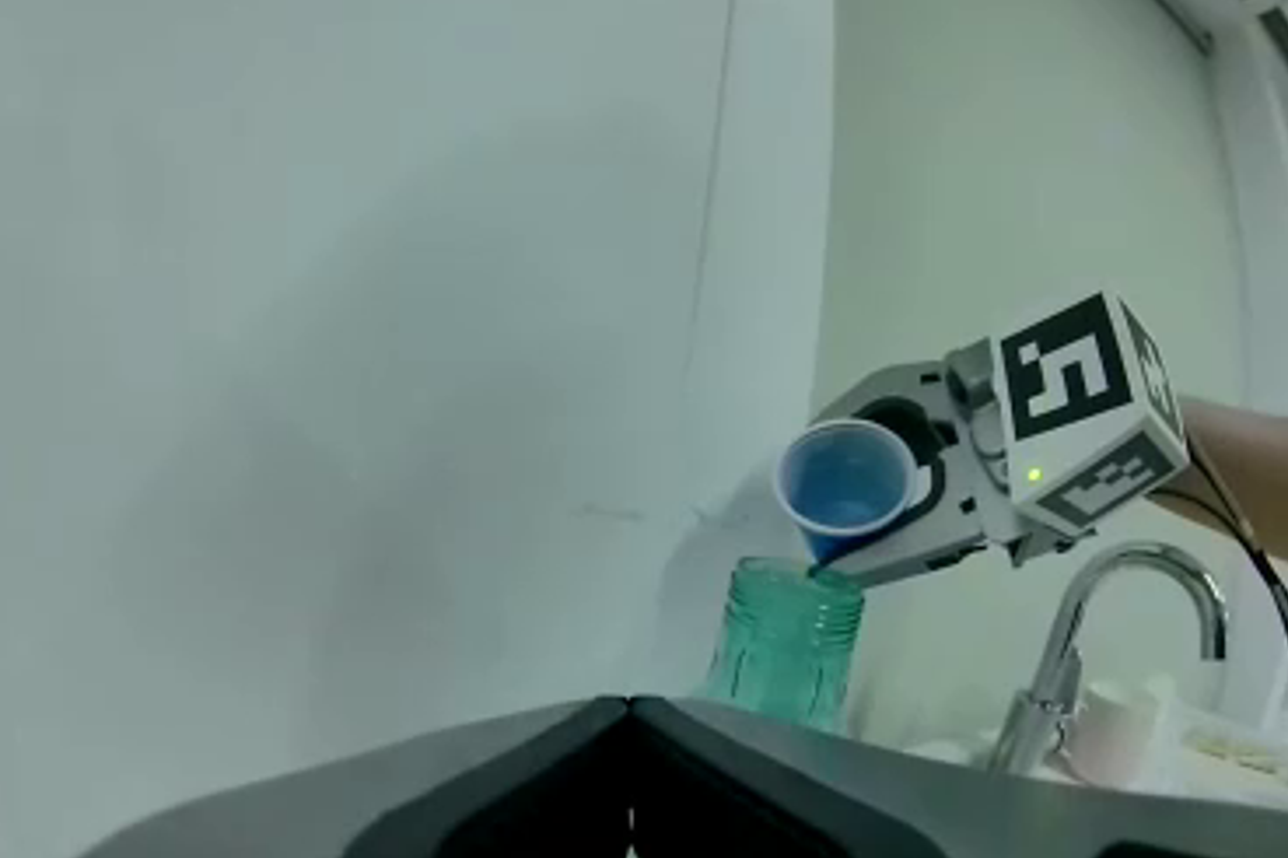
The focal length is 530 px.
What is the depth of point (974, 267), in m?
0.580
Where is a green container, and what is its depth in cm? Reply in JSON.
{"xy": [789, 635], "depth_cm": 22.4}
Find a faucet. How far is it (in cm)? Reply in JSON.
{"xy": [1058, 674], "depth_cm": 36.0}
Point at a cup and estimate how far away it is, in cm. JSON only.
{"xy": [841, 481], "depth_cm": 29.5}
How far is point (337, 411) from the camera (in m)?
0.304
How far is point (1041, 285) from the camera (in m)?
0.612
